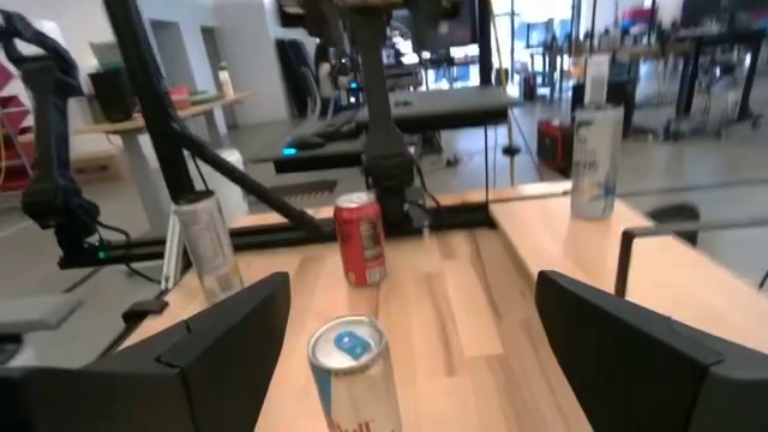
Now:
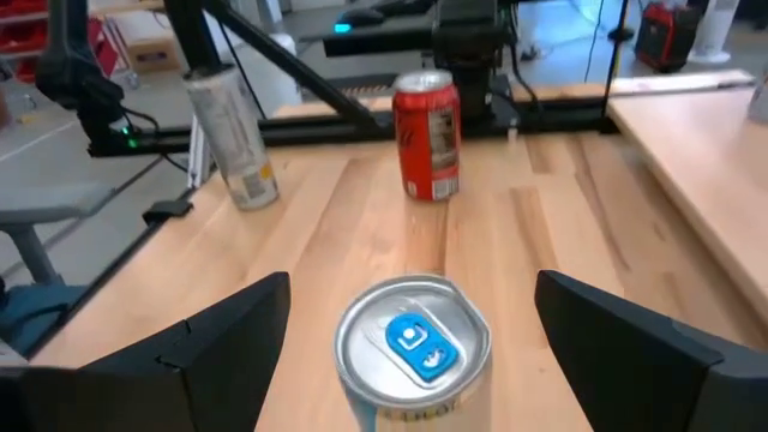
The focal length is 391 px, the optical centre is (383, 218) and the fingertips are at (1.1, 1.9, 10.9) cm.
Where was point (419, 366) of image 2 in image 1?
[350, 353]
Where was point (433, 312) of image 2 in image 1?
[359, 329]
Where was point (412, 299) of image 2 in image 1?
[348, 326]
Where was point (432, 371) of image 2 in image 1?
[357, 354]
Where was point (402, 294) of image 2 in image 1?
[343, 324]
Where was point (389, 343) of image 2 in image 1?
[336, 344]
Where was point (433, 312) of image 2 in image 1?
[358, 331]
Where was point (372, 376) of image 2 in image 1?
[327, 359]
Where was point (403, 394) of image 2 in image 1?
[343, 365]
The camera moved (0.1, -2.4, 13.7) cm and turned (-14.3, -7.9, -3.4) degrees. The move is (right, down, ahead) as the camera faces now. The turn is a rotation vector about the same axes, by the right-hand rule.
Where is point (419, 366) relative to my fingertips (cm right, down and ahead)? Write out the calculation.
In image 1: (350, 353)
Lens distortion: small
With the camera's turn undone = (350, 353) rotated by (14.3, 7.9, 3.4) degrees = (400, 250)
Parallax in y = 250 - 366 = -116 px
Pixels from centre = 250 - 218 = 32 px
Depth = (focal length × move down - pixels from centre × move ahead) / parallax = (391 × (-2.4) - 32 × 13.7) / (-116) = (-938.4 - 438.4) / (-116) = -1376.8 / (-116) = 11.9 cm
Right of the camera = (x - centre x) × depth / focal length = (419 - 383) × 11.9 / 391 = 1.1 cm
Down from the camera = (y - centre y) × depth / focal length = (366 - 218) × 11.9 / 391 = 4.5 cm
From the fingertips = (right, down, depth) - fingertips = (1.1, 4.5, 11.9) - (1.1, 1.9, 10.9) = (0.0, 2.6, 1.0) cm
Between the fingers? no
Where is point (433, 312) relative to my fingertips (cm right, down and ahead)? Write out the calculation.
In image 1: (359, 329)
Lens distortion: small
With the camera's turn undone = (359, 329) rotated by (14.3, 7.9, 3.4) degrees = (410, 229)
Parallax in y = 229 - 312 = -83 px
Pixels from centre = 229 - 218 = 11 px
Depth = (focal length × move down - pixels from centre × move ahead) / parallax = (391 × (-2.4) - 11 × 13.7) / (-83) = (-938.4 - 150.7) / (-83) = -1089.1 / (-83) = 13.1 cm
Right of the camera = (x - centre x) × depth / focal length = (433 - 383) × 13.1 / 391 = 1.7 cm
Down from the camera = (y - centre y) × depth / focal length = (312 - 218) × 13.1 / 391 = 3.1 cm
From the fingertips = (right, down, depth) - fingertips = (1.7, 3.1, 13.1) - (1.1, 1.9, 10.9) = (0.6, 1.2, 2.2) cm
Between the fingers? no
